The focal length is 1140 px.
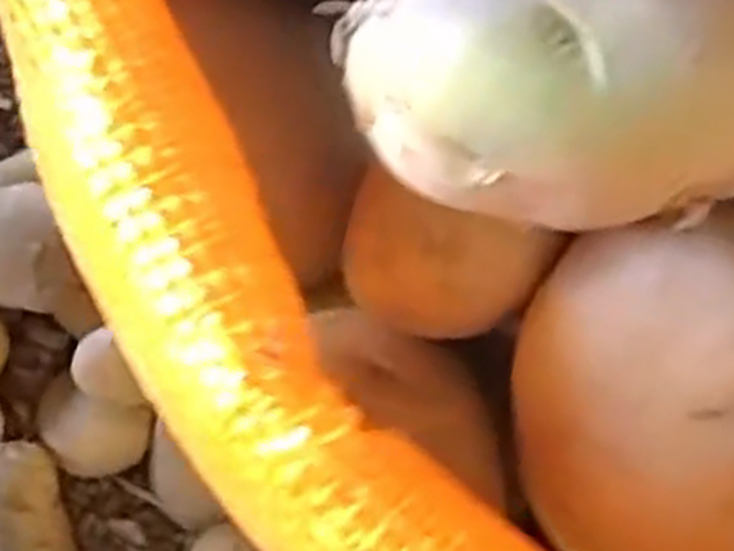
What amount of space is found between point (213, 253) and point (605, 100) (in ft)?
0.222

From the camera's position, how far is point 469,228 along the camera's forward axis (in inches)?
9.06

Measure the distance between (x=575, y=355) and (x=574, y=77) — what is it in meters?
0.070

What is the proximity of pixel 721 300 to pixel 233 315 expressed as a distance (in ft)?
0.300

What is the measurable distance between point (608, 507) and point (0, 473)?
0.313 metres

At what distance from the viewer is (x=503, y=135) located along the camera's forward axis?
182 millimetres

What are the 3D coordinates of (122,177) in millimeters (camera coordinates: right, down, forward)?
(-42, -17, 192)

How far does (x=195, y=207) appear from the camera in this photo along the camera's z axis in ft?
0.628

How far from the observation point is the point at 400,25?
19.3cm

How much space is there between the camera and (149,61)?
196mm

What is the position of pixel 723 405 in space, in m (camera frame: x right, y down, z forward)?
(0.066, 0.024, 0.220)

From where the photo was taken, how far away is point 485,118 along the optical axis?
181 millimetres

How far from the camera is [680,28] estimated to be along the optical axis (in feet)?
0.584

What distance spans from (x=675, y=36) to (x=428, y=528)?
0.085 metres

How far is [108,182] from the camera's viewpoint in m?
0.193

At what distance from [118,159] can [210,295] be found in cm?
2.9

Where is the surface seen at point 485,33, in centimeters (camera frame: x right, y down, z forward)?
(1.8, -3.8, 17.7)

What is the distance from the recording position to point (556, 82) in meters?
0.177
